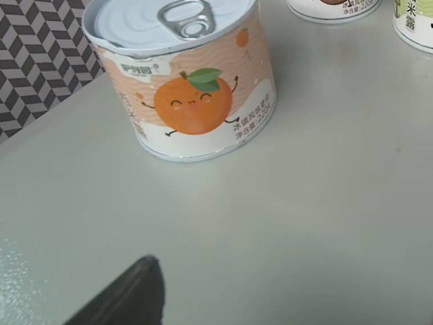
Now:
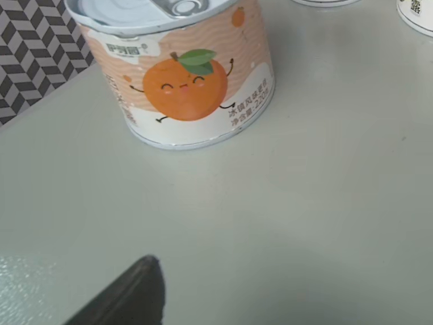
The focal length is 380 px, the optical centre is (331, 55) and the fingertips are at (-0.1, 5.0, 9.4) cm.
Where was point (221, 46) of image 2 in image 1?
[226, 65]
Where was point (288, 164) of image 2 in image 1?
[289, 175]
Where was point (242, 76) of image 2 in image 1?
[246, 92]
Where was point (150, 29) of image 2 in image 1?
[162, 50]
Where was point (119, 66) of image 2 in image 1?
[132, 84]
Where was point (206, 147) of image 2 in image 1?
[212, 159]
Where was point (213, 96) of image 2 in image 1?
[219, 111]
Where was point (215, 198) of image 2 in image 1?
[221, 206]
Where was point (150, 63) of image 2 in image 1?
[161, 81]
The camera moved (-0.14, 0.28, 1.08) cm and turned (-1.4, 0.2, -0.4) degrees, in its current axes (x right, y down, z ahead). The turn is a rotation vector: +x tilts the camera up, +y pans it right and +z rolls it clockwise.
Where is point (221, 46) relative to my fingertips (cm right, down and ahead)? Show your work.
Match in image 1: (226, 65)
Lens distortion: small
Corrected for the turn = (226, 65) rotated by (1.4, -0.2, 0.4) degrees = (225, 55)
Shift in y = 55 - 46 = 9 px, too small to triangulate
Estimated depth ≈ 15.5 cm
Right of the camera = (x - centre x) · depth / focal length = (221 - 331) · 15.5 / 380 = -4.5 cm
Down from the camera = (y - centre y) · depth / focal length = (46 - 55) · 15.5 / 380 = -0.4 cm
Offset = (right, down, depth) - fingertips = (-4.5, -0.4, 15.5) - (-0.1, 5.0, 9.4) = (-4.4, -5.4, 6.1) cm
Would closing now pinch that exact spot? no
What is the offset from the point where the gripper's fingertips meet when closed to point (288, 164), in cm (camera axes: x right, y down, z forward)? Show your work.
Match in image 1: (289, 175)
Lens distortion: small
Corrected for the turn = (289, 175) rotated by (1.4, -0.2, 0.4) degrees = (287, 165)
Shift in x = 287 - 288 = -1 px, too small to triangulate
Estimated depth ≈ 16.3 cm
Right of the camera ≈ -1.9 cm
Down from the camera ≈ 4.4 cm
Offset = (right, down, depth) - fingertips = (-1.9, 4.4, 16.3) - (-0.1, 5.0, 9.4) = (-1.8, -0.6, 6.9) cm
Would closing now pinch that exact spot? no
